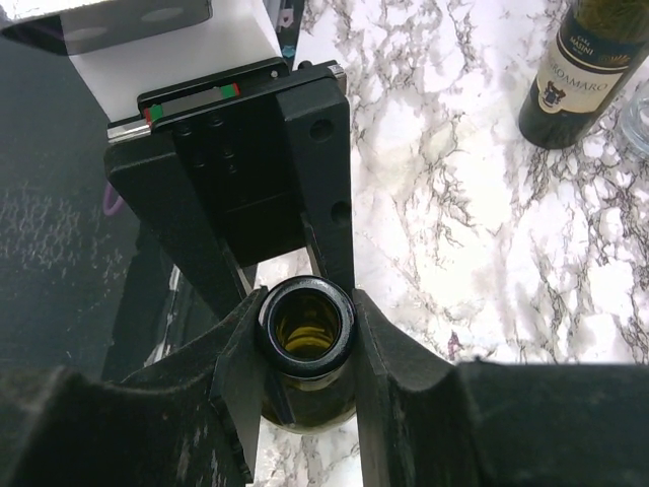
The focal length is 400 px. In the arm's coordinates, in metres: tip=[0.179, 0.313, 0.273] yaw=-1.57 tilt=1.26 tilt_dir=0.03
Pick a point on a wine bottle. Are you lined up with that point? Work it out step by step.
Wine bottle: at (598, 48)
Where the gripper would land if it went straight down: (312, 298)
Offset right in the picture ≈ 0.216 m
Offset up in the picture ≈ 0.225 m
Picture right, in the arm's axes = (cos(yaw), sin(yaw)) = (cos(-1.57), sin(-1.57)) = (0.001, -1.000)
Picture up, in the arm's axes = (-sin(yaw), cos(yaw)) = (1.000, 0.001)
Move = offset right × picture right + offset up × picture up = 0.216 × (0.001, -1.000) + 0.225 × (1.000, 0.001) = (0.225, -0.216) m
New position = tip + move = (0.179, 0.313) + (0.225, -0.216) = (0.404, 0.097) m
Length of the move = √(0.225² + (-0.216)²) = 0.312 m
Lined up (within 0.02 m)? 0.312 ≥ 0.02, so no
